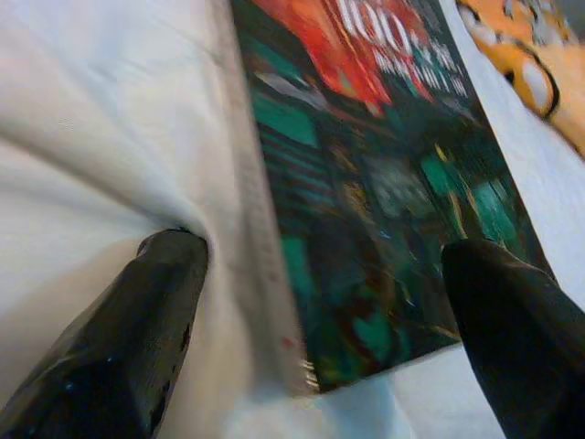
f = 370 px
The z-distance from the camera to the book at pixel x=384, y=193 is 5.1 in.
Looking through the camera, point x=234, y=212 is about 4.2 in away.
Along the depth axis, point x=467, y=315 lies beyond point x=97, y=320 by 1.0 in.
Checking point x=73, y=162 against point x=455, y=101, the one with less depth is point x=73, y=162.
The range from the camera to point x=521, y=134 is 9.9 in.
